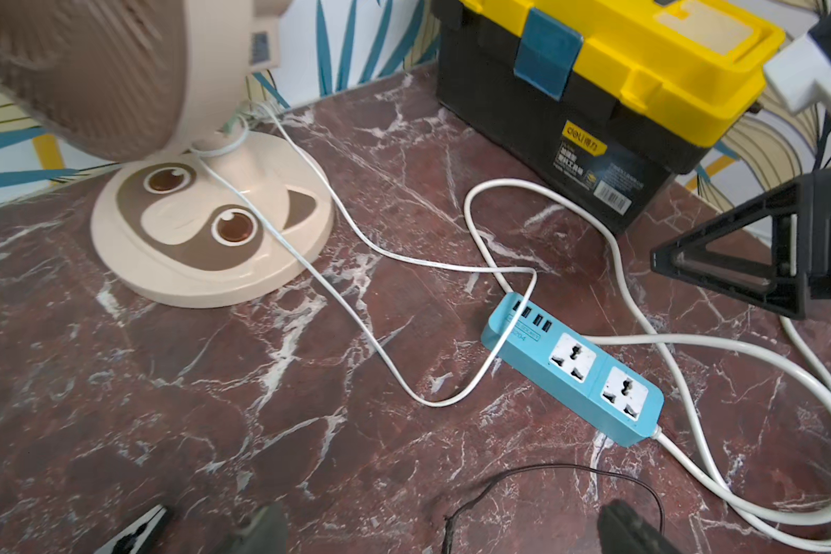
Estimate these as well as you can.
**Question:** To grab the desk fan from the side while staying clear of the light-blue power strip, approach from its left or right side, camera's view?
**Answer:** left

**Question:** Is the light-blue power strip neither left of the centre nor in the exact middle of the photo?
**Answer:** yes

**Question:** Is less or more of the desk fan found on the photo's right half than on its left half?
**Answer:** less

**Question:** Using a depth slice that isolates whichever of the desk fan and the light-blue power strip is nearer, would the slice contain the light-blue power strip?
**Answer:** no

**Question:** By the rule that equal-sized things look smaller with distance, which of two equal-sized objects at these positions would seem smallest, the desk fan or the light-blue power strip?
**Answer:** the light-blue power strip

